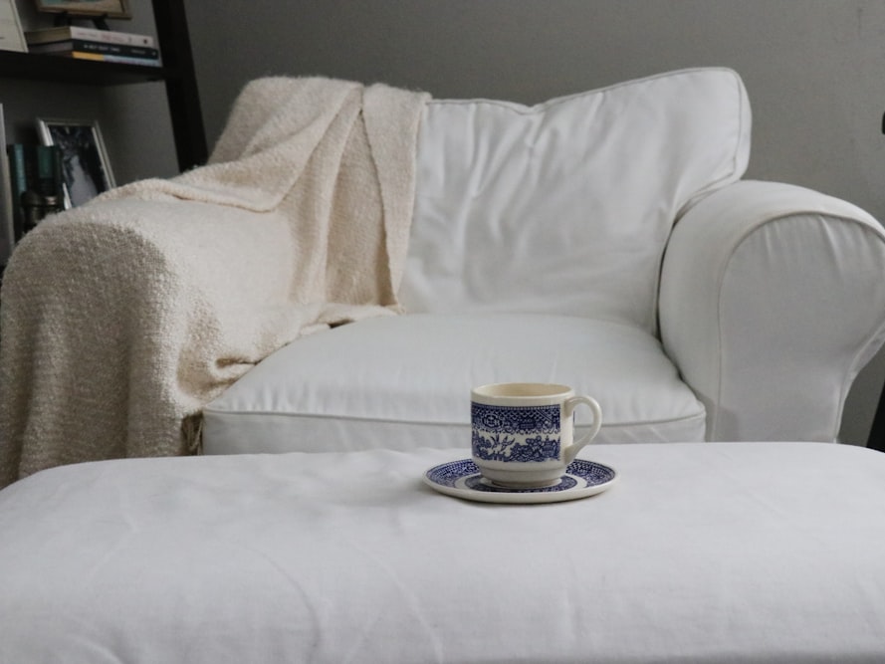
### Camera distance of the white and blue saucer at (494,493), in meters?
Roughly 1.425 meters.

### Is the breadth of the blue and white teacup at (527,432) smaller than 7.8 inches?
yes

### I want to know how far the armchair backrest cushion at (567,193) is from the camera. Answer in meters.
Its depth is about 2.371 meters.

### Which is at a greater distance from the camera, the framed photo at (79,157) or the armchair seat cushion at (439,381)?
I'd go with the framed photo.

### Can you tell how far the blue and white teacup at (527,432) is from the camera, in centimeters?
The blue and white teacup at (527,432) sits about 144.5 centimeters away.

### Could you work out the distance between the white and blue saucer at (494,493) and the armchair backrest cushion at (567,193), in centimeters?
Best guess: 101.1 centimeters.

